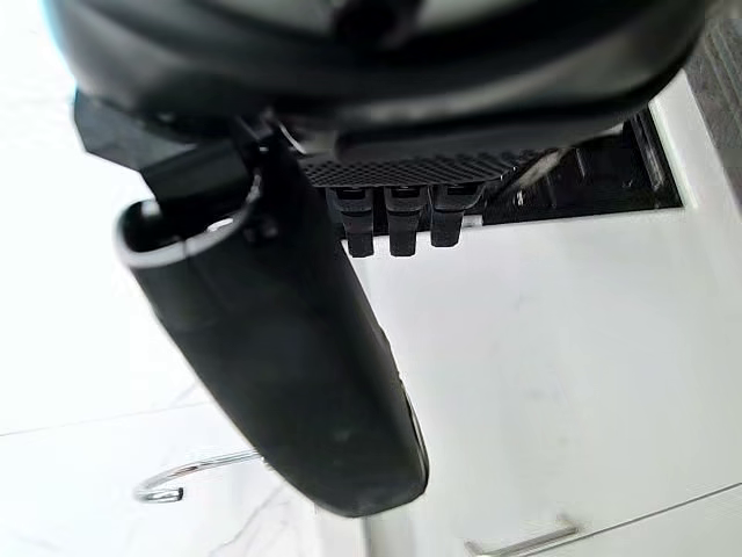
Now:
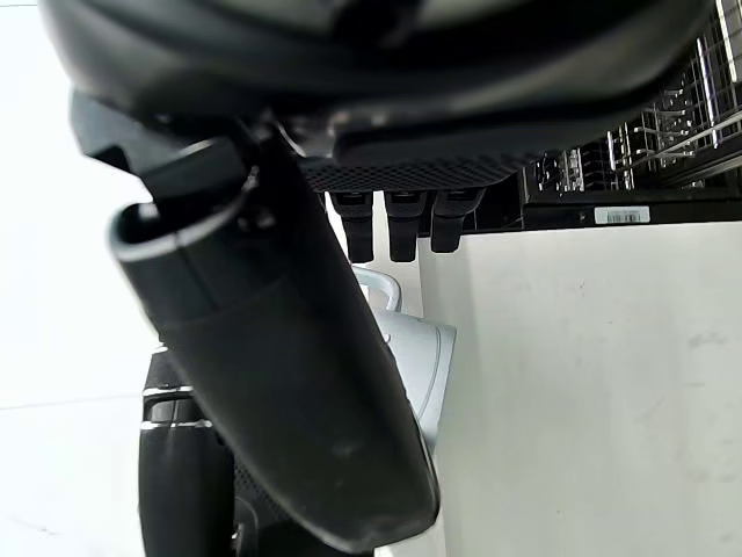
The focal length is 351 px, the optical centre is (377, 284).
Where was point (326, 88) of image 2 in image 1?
on the gripper
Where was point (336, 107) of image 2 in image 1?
on the gripper
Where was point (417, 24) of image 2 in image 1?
on the gripper
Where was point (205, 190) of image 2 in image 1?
on the gripper
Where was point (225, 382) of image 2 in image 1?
on the gripper
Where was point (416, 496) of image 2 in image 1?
on the gripper
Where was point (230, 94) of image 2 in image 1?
on the gripper
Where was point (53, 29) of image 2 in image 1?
on the gripper
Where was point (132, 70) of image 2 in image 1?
on the gripper
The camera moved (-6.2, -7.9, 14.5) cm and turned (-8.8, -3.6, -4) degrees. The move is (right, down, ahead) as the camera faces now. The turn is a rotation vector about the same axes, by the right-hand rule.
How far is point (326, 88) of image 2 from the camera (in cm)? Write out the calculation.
Same point in image 1: it moves with the camera, so can't triangulate
Depth ≈ 4.6 cm
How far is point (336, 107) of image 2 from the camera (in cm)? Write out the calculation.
Same point in image 1: it moves with the camera, so can't triangulate
Depth ≈ 4.9 cm
